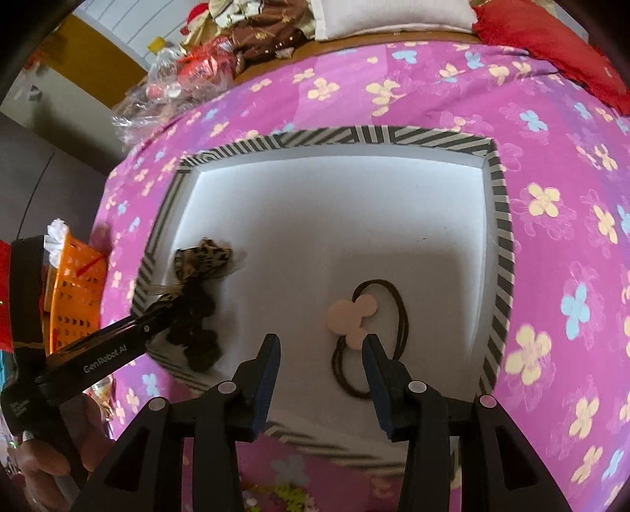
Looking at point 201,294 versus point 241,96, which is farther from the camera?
point 241,96

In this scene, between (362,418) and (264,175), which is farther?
(264,175)

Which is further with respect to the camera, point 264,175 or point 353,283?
point 264,175

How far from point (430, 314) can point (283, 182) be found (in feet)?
0.56

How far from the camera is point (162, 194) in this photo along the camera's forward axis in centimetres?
32.2

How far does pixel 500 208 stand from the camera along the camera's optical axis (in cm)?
11.9

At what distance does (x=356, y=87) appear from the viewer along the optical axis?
0.22 metres

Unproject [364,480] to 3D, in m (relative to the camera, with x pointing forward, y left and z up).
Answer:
(0.132, -0.035, -0.149)

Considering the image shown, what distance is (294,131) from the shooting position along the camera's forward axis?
0.18m

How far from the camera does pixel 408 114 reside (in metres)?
0.17

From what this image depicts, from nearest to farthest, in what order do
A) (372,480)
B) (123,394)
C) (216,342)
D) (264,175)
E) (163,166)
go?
(372,480) < (216,342) < (264,175) < (123,394) < (163,166)

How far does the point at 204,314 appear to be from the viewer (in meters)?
0.20

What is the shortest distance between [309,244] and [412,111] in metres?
0.16

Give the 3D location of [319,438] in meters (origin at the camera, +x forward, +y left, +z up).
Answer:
(0.138, -0.001, -0.107)

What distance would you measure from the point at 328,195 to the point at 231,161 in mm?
132

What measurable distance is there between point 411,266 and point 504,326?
0.250 ft

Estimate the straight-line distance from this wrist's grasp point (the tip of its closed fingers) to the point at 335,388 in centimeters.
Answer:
4.9

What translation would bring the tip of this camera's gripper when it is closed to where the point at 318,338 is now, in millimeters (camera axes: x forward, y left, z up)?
(41, 0, -6)

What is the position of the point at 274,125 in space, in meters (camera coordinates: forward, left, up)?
(0.257, 0.054, 0.192)

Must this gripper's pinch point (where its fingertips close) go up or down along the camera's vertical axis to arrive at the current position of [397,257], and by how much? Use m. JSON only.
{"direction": "up", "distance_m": 0.052}

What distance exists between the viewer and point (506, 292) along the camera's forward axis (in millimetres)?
104

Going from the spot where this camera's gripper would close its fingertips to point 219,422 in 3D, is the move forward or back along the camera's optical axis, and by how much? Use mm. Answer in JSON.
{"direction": "back", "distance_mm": 71}

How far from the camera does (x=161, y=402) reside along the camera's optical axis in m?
0.06

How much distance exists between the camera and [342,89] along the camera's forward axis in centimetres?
23.1

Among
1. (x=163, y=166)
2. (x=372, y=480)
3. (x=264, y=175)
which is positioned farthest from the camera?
(x=163, y=166)

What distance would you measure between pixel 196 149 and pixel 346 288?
0.34 metres

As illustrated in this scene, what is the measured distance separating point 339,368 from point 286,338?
0.05 meters
